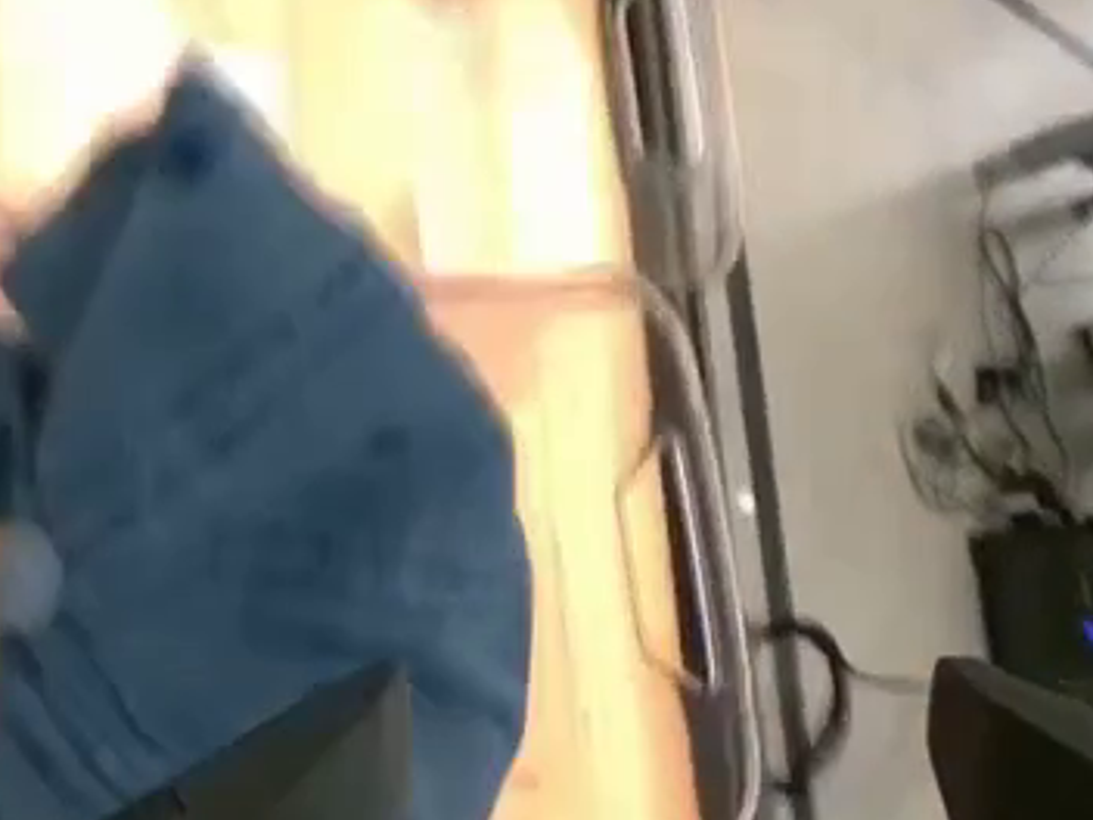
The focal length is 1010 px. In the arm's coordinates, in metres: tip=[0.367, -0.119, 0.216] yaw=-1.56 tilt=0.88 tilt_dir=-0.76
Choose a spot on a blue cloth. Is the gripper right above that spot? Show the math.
Blue cloth: at (228, 433)
Spot straight below the gripper: (160, 731)
Error right in the image ≈ -0.001 m
Error up in the image ≈ 0.064 m
Image right, in the arm's axes = (cos(yaw), sin(yaw)) = (cos(-1.56), sin(-1.56)) = (0.011, -1.000)
Image up, in the arm's axes = (-sin(yaw), cos(yaw)) = (1.000, 0.011)
Move = error right × image right + error up × image up = -0.001 × (0.011, -1.000) + 0.064 × (1.000, 0.011) = (0.064, 0.002) m
Goal = tip + move = (0.367, -0.119) + (0.064, 0.002) = (0.431, -0.117) m
Length of the move = √(0.064² + 0.002²) = 0.064 m
Lined up (within 0.02 m)? 0.064 ≥ 0.02, so no
